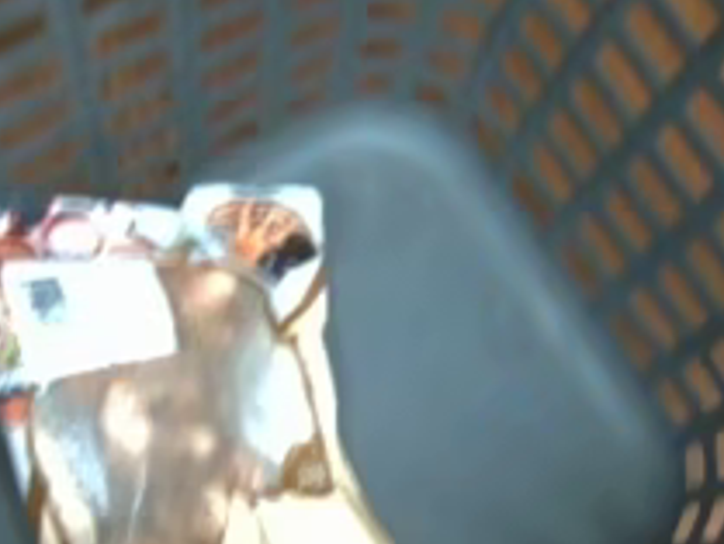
The range from the camera to point (310, 431) is 17.0 inches.
Of point (71, 483) and point (199, 161), the camera is closer to point (71, 483).
Looking through the camera, point (694, 334) is about 16.4 inches away.
The straight-line distance between point (396, 272) and point (71, 483) is 6.2 inches.
From the viewpoint of this photo, point (396, 272) is 18.6 inches away.
The depth of point (306, 188) is 18.7 inches.
The Euclidean distance from point (694, 334) to point (185, 292) measures 7.6 inches.
The 3D distance between point (310, 431) and point (199, 161) comes to 4.6 inches.
